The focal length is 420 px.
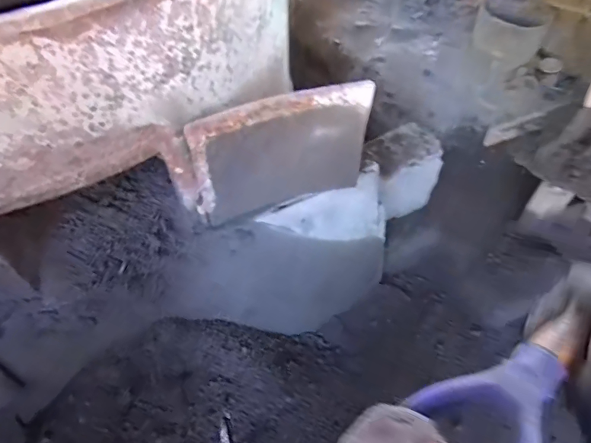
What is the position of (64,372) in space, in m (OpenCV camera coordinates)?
(-0.545, 0.355, 1.000)

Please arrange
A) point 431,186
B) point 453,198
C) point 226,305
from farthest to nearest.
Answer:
point 453,198
point 431,186
point 226,305

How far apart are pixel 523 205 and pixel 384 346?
67.4 cm

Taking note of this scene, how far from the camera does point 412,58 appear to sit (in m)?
2.024

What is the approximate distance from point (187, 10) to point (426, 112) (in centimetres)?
131.1

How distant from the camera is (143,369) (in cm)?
107.8

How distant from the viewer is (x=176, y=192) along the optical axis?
0.929 metres

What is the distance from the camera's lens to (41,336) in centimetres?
94.3

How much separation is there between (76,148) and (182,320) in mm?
574

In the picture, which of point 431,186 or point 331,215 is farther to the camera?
point 431,186

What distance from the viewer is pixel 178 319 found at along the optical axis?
111.3cm

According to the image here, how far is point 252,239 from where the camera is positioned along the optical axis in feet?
3.678

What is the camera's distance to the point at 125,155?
0.770m

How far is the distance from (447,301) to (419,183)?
0.432 m

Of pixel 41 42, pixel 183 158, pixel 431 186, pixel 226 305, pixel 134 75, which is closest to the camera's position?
pixel 41 42

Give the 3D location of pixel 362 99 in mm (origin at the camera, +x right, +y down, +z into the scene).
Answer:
(141, -258, 894)

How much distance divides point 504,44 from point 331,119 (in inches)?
55.00

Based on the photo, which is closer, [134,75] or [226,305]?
[134,75]

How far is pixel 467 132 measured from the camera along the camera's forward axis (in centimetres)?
181.5

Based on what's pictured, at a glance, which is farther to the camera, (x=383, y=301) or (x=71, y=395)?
(x=383, y=301)

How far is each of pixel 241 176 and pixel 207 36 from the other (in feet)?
1.058

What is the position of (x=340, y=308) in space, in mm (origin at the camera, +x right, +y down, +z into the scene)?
(149, 288, 1407)

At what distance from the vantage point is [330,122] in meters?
0.928
